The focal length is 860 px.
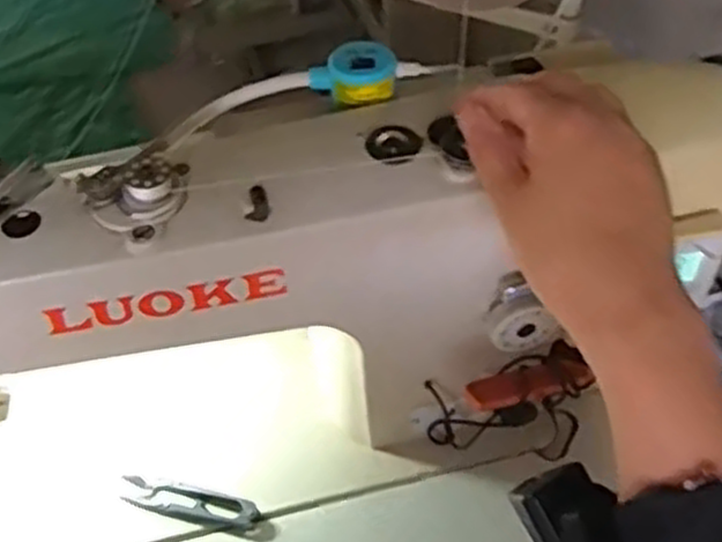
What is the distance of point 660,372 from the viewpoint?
1.092ft

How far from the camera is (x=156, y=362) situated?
0.650 m

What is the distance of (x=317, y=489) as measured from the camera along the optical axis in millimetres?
585

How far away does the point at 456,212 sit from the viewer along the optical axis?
454mm

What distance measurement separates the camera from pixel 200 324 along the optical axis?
18.23 inches

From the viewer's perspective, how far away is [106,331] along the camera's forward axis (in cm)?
45.0

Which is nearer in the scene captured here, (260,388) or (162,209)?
(162,209)

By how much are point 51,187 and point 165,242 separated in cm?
7.8

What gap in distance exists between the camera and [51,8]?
2.553 metres

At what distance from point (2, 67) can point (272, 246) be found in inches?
82.96

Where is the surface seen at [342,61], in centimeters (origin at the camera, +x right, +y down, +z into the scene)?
(-1.2, -12.5, 51.7)

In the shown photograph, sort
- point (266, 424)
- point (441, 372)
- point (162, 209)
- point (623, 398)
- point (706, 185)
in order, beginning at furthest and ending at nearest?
point (266, 424) → point (441, 372) → point (706, 185) → point (162, 209) → point (623, 398)

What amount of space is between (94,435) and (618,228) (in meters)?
0.417

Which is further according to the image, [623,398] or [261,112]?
[261,112]

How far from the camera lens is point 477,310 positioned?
1.673 ft

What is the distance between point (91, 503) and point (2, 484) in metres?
0.066

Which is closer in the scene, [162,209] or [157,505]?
[162,209]

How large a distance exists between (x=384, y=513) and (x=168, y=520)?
0.144m

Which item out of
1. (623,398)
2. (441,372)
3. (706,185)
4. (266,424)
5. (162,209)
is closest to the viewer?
(623,398)

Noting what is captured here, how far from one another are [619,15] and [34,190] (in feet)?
2.661

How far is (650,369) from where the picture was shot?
334 mm

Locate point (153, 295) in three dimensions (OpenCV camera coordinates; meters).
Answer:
(-0.109, 0.013, 0.442)

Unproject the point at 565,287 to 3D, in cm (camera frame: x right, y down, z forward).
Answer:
(8.2, 0.7, 35.4)
